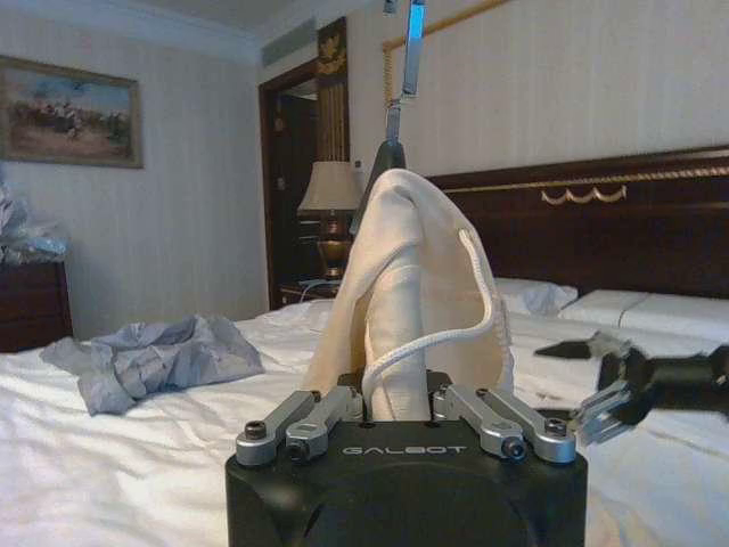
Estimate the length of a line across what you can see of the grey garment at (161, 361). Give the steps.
Real size ~ 43.9 cm
Edge pixels: (79, 379), (248, 343)
Size in pixels = sqrt((248 - 79)**2 + (379 - 343)**2) = 173 px
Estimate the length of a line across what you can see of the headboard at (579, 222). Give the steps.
Real size ~ 52.5 cm
Edge pixels: (579, 162), (579, 288)
Size in pixels = 288 - 162 = 126 px
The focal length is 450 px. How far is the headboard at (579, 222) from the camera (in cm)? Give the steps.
Depth = focal length * real size / size in pixels = 450 * 52.5 / 126 = 187.5 cm
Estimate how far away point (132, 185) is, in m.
3.184
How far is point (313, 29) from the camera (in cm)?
309.5
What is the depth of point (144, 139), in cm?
320.1
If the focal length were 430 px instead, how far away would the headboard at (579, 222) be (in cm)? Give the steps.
Depth = focal length * real size / size in pixels = 430 * 52.5 / 126 = 179.2 cm
